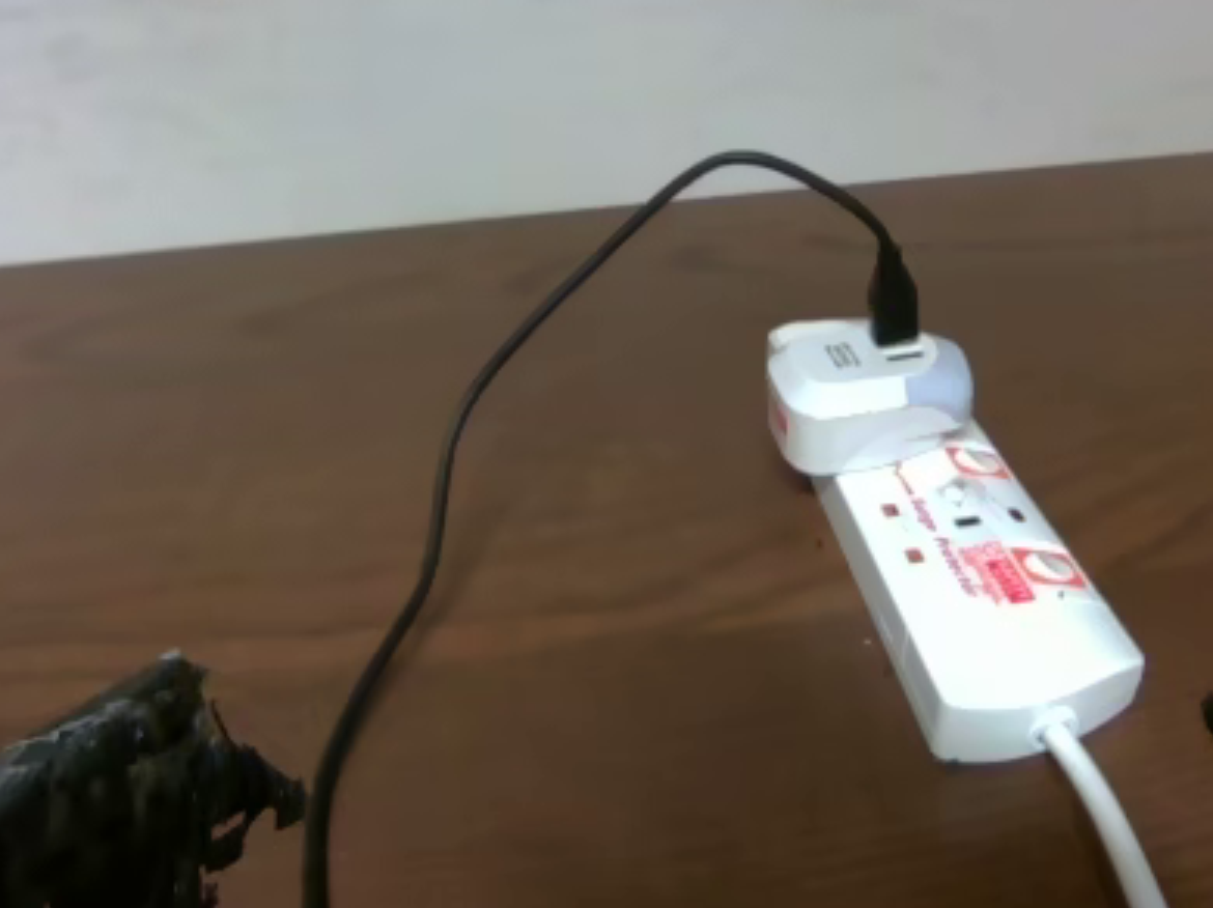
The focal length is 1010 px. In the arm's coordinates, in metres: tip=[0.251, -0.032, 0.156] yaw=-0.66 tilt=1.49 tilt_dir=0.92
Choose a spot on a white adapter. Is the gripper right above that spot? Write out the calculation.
White adapter: pixel (859, 390)
Where the gripper would land: below the picture
Gap right in the picture ≈ 0.054 m
Gap up in the picture ≈ 0.232 m
Picture right, in the arm's axes = (cos(yaw), sin(yaw)) = (cos(-0.66), sin(-0.66)) = (0.790, -0.613)
Picture up, in the arm's axes = (-sin(yaw), cos(yaw)) = (0.613, 0.790)
Move = gap right × picture right + gap up × picture up = 0.054 × (0.790, -0.613) + 0.232 × (0.613, 0.790) = (0.185, 0.150) m
Target = tip + move = (0.251, -0.032) + (0.185, 0.150) = (0.436, 0.118) m
Length of the move = √(0.185² + 0.150²) = 0.238 m
Lined up (within 0.02 m)? 0.238 ≥ 0.02, so no
